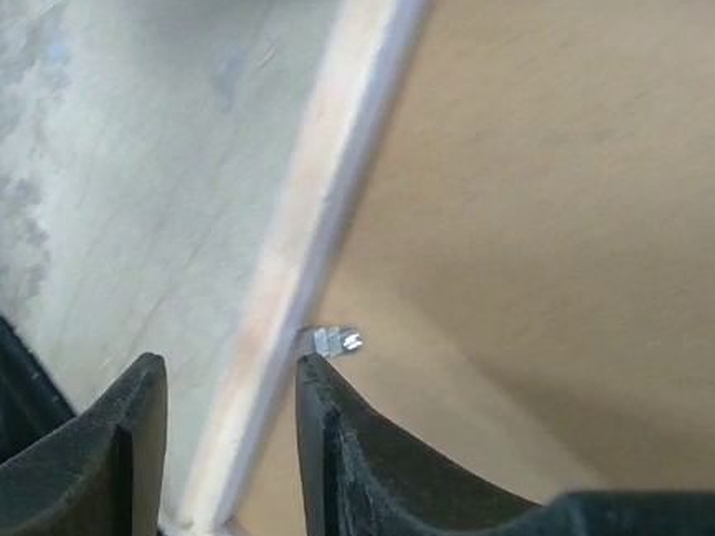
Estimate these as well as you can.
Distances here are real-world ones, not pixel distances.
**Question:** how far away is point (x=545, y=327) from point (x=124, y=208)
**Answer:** 169 mm

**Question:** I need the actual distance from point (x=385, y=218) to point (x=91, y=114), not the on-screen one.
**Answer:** 150 mm

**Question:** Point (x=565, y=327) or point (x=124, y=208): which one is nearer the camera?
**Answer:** point (x=565, y=327)

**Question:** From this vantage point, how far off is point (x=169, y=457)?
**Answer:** 265 mm

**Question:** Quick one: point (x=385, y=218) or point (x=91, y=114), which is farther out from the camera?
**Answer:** point (x=91, y=114)

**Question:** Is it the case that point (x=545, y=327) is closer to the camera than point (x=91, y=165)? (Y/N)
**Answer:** Y

